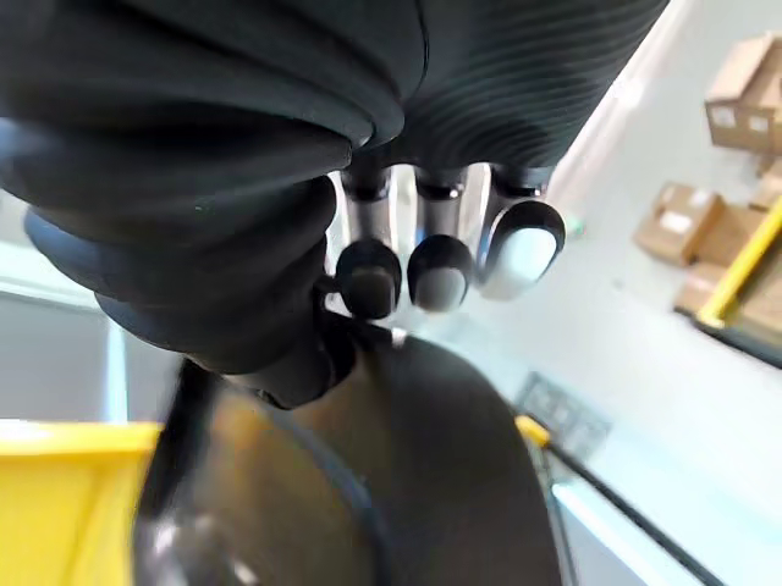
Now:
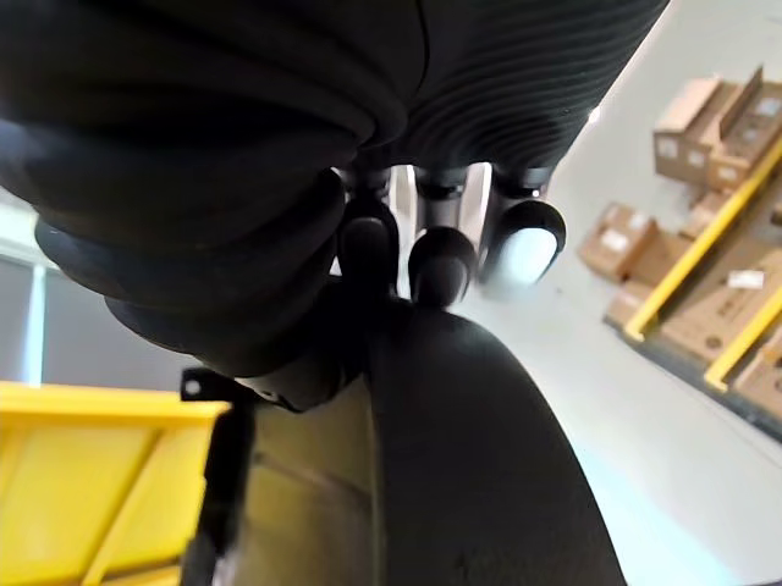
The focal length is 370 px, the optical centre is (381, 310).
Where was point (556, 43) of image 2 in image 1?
on the gripper
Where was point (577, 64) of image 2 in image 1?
on the gripper
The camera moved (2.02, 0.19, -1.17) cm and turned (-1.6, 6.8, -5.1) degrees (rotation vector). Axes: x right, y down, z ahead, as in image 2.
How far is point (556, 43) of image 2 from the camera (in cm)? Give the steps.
Match in image 1: it moves with the camera, so can't triangulate
Depth ≈ 6.2 cm
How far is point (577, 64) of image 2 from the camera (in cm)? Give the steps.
Match in image 1: it moves with the camera, so can't triangulate
Depth ≈ 6.6 cm
